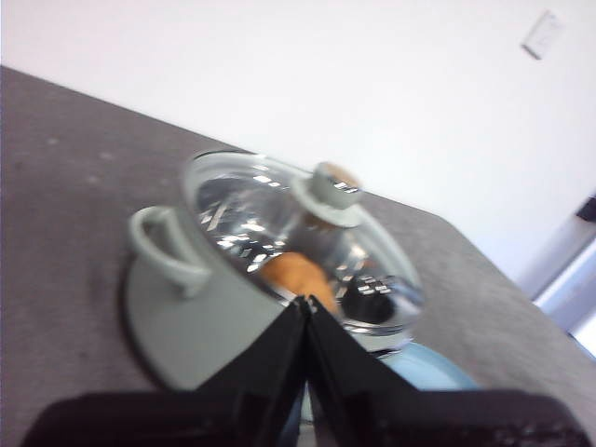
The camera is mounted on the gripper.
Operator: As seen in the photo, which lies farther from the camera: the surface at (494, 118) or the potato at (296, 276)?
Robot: The surface at (494, 118).
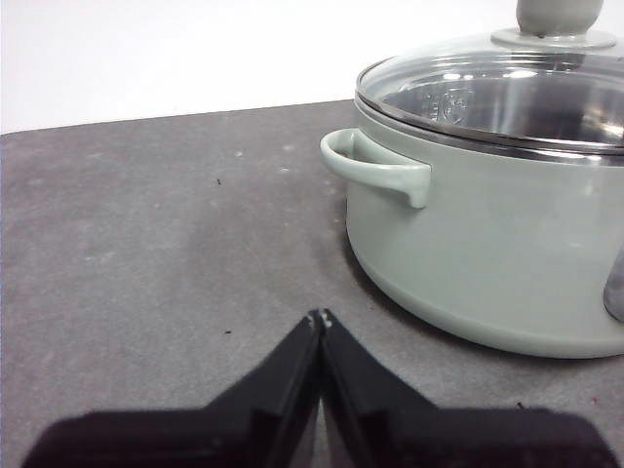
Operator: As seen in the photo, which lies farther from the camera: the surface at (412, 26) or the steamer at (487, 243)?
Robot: The surface at (412, 26).
